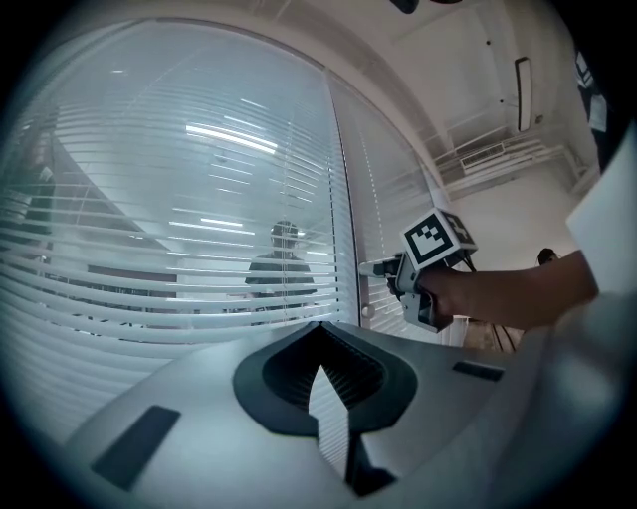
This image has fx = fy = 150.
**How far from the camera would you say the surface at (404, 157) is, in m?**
0.873 metres.

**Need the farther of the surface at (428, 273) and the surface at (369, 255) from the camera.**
The surface at (369, 255), by depth.

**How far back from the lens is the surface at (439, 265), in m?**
Depth: 0.171 metres.

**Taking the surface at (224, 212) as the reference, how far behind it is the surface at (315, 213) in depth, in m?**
The surface at (315, 213) is 0.098 metres farther back.

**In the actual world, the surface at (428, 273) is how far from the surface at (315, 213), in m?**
It's about 0.223 metres.

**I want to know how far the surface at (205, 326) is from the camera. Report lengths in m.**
Depth: 0.153 metres.

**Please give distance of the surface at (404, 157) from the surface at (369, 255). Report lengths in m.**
Best guess: 0.973 metres.

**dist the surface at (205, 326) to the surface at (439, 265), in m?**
I'd say 0.318 metres.

